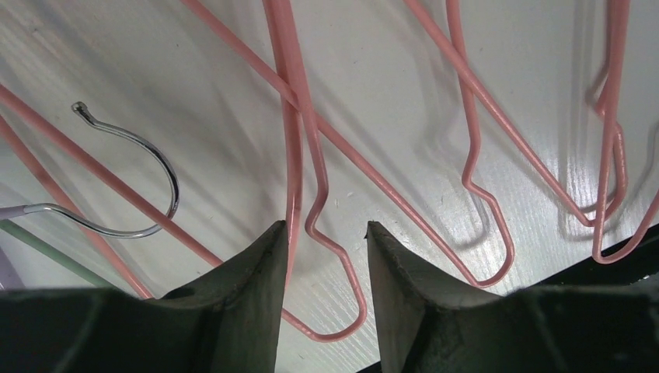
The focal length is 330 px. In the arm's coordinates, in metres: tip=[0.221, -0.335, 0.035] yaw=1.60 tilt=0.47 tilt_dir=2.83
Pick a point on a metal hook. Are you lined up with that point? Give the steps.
Metal hook: at (15, 211)
Going straight down, the gripper lands at: (320, 201)
Error right in the picture ~ -0.136 m
Error up in the picture ~ 0.009 m (as if seen from straight overhead; perspective puts the point's pixel below the landing spot)
Picture right, in the arm's axes = (cos(yaw), sin(yaw)) = (cos(1.60), sin(1.60)) = (-0.029, 1.000)
Picture up, in the arm's axes = (-sin(yaw), cos(yaw)) = (-1.000, -0.029)
Move = error right * picture right + error up * picture up = -0.136 * (-0.029, 1.000) + 0.009 * (-1.000, -0.029) = (-0.005, -0.136) m
Goal = tip + move = (0.221, -0.335) + (-0.005, -0.136) = (0.216, -0.471) m
Length of the move = sqrt((-0.005)**2 + (-0.136)**2) = 0.136 m
Lined up (within 0.02 m)? 0.136 >= 0.02, so no
